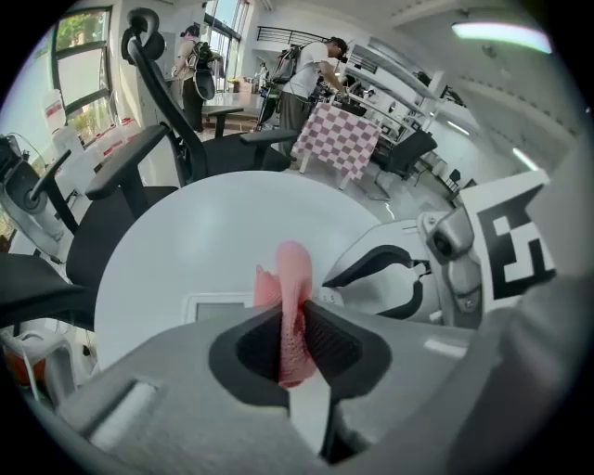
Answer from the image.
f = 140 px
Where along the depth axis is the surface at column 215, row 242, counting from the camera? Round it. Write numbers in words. Seven inches.
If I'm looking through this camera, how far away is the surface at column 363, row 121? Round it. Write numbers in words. Thirty-eight inches.
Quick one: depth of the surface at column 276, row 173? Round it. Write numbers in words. Eleven inches.
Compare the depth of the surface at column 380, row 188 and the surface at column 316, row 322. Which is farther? The surface at column 380, row 188.
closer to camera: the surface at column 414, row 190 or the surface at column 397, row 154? The surface at column 397, row 154.
